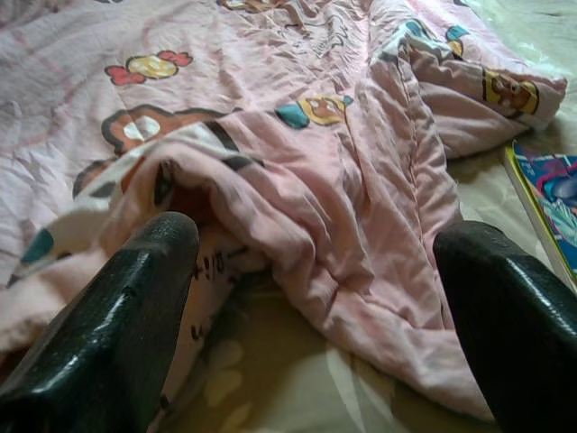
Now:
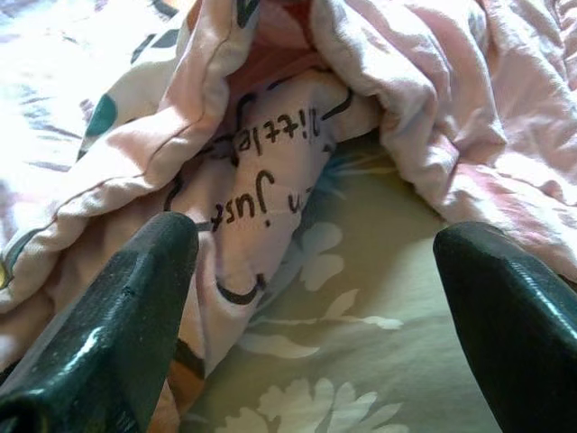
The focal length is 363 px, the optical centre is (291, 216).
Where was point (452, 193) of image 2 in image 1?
[330, 317]
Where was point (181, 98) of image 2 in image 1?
[109, 247]
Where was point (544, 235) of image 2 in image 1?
[396, 355]
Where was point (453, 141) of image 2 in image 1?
[333, 274]
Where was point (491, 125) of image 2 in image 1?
[361, 263]
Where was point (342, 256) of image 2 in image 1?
[241, 372]
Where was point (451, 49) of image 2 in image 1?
[329, 205]
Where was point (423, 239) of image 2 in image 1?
[307, 357]
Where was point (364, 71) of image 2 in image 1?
[252, 236]
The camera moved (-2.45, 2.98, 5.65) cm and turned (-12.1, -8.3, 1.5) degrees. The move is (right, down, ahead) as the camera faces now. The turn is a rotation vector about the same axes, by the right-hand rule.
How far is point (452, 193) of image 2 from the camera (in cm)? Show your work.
Match in image 1: (330, 317)
Lens distortion: small
Without the rotation = (330, 317) rotated by (12.1, 8.3, -1.5) degrees = (384, 238)
Shift in x = 384 - 452 = -68 px
Pixels from centre = 384 - 291 = 93 px
Depth = (focal length * move right - pixels from centre * move ahead) / shift = (363 * (-2.45) - 93 * 5.65) / (-68) = (-889.35 - 525.45) / (-68) = -1414.8 / (-68) = 20.8 cm
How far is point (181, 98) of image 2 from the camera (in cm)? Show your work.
Match in image 1: (109, 247)
Lens distortion: small
Without the rotation = (109, 247) rotated by (12.1, 8.3, -1.5) degrees = (170, 174)
Shift in y = 174 - 98 = 76 px
Pixels from centre = 174 - 216 = -42 px
Depth = (focal length * move down - pixels from centre * move ahead) / shift = (363 * 2.98 - (-42) * 5.65) / 76 = (1081.74 - (-237.3)) / 76 = 1319.04 / 76 = 17.4 cm
